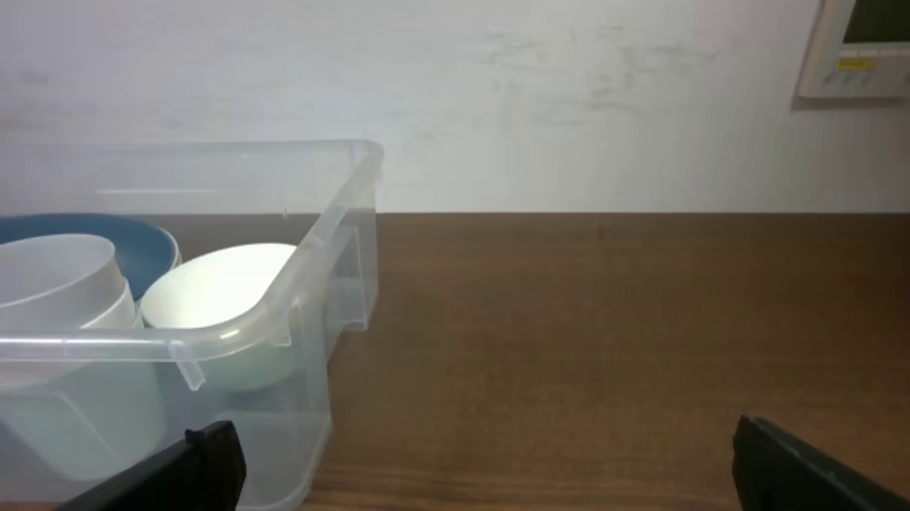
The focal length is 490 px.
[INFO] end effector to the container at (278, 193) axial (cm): 35
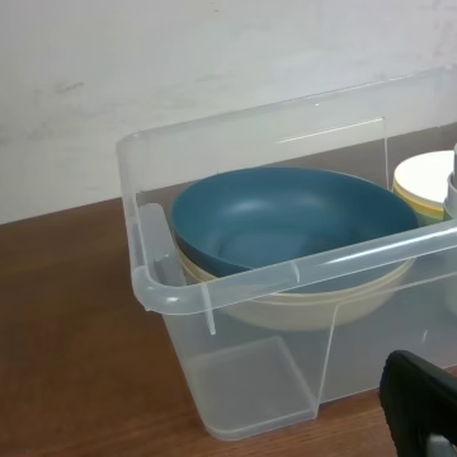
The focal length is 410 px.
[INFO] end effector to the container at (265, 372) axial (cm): 10
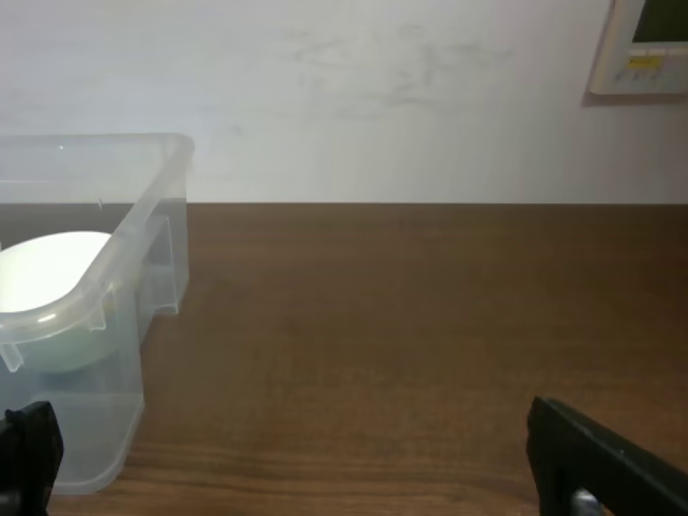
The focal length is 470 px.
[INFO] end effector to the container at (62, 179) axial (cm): 35
